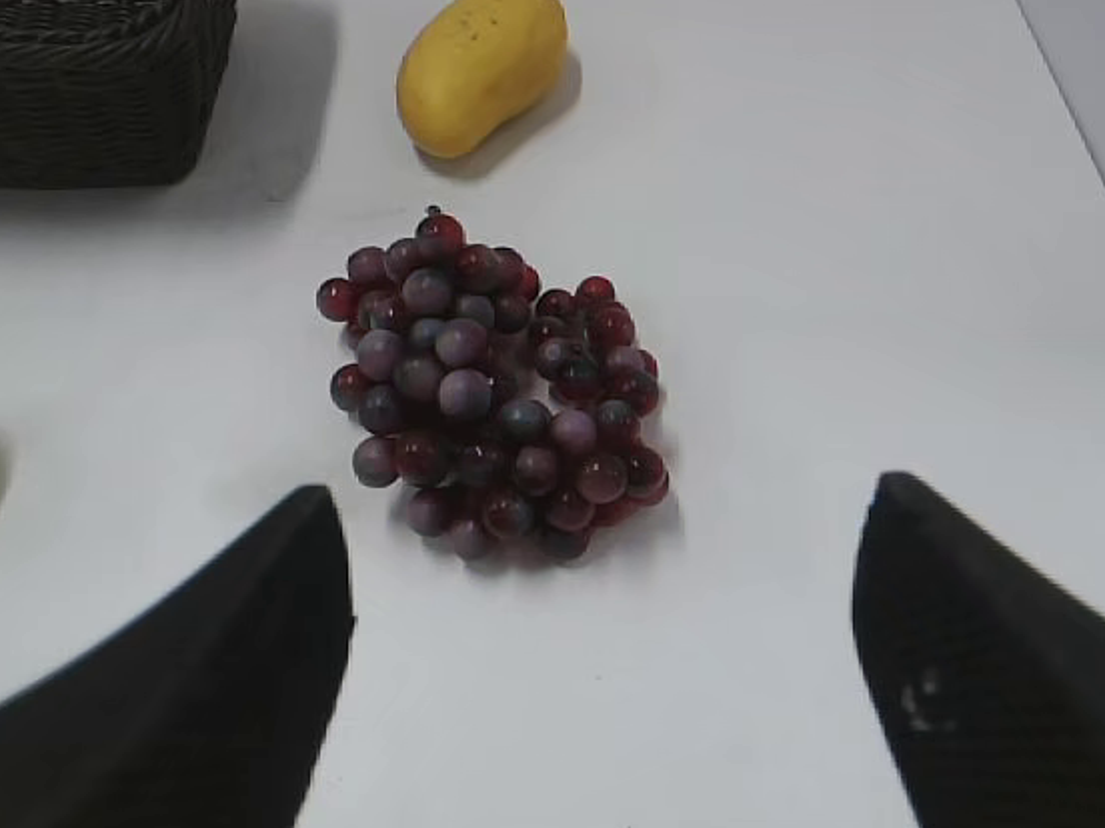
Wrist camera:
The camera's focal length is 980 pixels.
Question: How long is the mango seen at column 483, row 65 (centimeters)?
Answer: 9.9 cm.

